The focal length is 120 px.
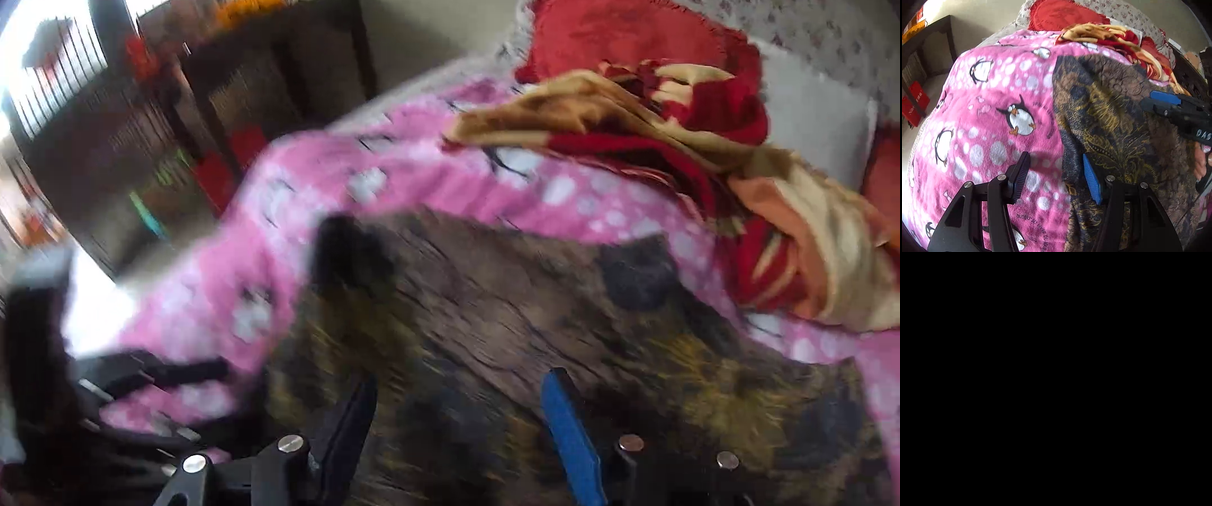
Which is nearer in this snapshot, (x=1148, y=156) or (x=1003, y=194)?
(x=1003, y=194)

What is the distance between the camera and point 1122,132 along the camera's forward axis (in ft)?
0.47

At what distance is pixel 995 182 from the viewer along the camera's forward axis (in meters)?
0.07

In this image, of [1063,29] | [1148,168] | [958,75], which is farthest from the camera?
[1063,29]

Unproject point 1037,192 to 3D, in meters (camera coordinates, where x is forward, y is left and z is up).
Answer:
(0.110, 0.018, -0.069)

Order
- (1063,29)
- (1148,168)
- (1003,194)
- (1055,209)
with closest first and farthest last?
(1003,194)
(1055,209)
(1148,168)
(1063,29)

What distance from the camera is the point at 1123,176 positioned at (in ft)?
0.41

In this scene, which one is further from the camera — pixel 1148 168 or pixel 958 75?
pixel 958 75

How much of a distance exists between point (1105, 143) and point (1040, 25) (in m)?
0.62

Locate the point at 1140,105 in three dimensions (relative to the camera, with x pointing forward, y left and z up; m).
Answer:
(0.155, -0.138, 0.035)

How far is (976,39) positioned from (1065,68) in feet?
4.63

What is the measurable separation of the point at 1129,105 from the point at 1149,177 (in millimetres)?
116

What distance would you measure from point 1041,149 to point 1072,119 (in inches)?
1.96

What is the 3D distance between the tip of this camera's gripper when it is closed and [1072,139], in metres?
0.03

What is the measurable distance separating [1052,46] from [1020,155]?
0.23 metres

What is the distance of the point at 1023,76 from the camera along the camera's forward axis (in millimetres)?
160

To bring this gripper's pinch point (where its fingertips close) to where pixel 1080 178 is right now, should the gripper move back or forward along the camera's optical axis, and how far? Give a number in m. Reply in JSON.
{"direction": "back", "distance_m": 0.022}

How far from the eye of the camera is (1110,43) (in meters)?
0.21

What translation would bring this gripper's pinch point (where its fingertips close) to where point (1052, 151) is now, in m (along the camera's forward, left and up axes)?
(0.001, 0.003, 0.008)

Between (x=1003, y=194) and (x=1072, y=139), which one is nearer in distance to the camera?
(x=1003, y=194)

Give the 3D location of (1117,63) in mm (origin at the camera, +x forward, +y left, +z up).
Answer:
(149, -96, 99)

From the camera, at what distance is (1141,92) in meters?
0.16

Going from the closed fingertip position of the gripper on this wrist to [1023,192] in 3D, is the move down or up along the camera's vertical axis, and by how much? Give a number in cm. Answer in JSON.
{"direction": "down", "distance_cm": 3.2}

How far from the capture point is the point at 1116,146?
135 millimetres

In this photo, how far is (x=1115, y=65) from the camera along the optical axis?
0.488ft

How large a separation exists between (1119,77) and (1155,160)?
0.476ft

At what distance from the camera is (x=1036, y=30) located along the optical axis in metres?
0.45
